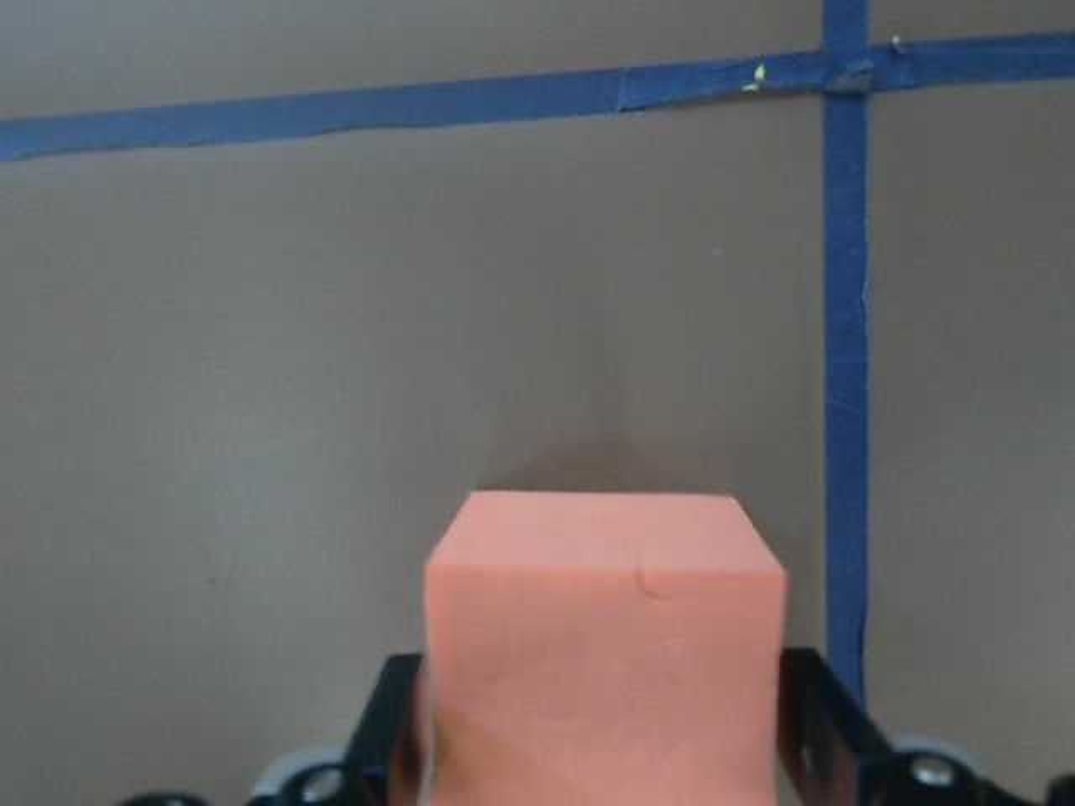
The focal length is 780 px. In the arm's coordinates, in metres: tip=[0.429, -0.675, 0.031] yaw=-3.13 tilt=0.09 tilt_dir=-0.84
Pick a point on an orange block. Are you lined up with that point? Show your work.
Orange block: pixel (605, 657)
Spot straight below the gripper: (599, 685)
Error right in the image ≈ 0.001 m
Error up in the image ≈ 0.017 m
Image right, in the arm's axes = (cos(yaw), sin(yaw)) = (cos(-3.13), sin(-3.13)) = (-1.000, -0.012)
Image up, in the arm's axes = (-sin(yaw), cos(yaw)) = (0.012, -1.000)
Move = error right × image right + error up × image up = 0.001 × (-1.000, -0.012) + 0.017 × (0.012, -1.000) = (-0.001, -0.017) m
Target = tip + move = (0.429, -0.675) + (-0.001, -0.017) = (0.428, -0.692) m
Length of the move = √((-0.001)² + (-0.017)²) = 0.017 m
Lined up (within 0.02 m)? 0.017 < 0.02, so yes
